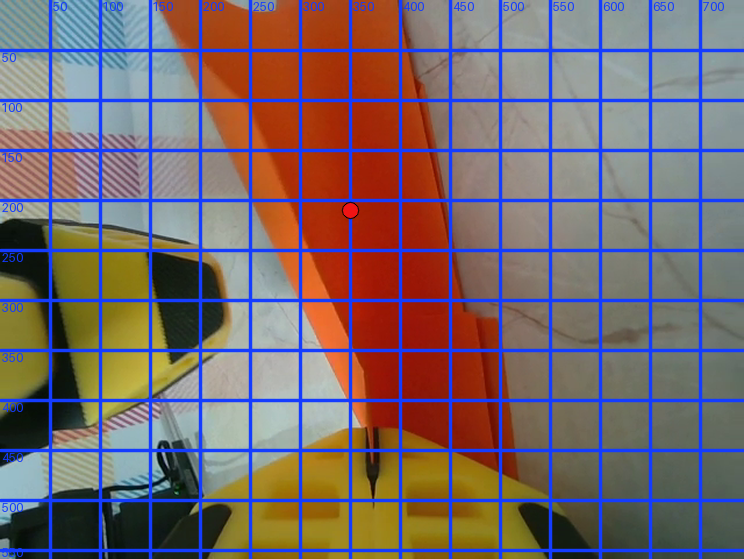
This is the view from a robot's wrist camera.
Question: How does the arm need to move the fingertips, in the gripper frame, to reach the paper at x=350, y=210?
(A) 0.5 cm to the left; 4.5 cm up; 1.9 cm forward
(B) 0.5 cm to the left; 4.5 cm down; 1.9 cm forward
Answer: A

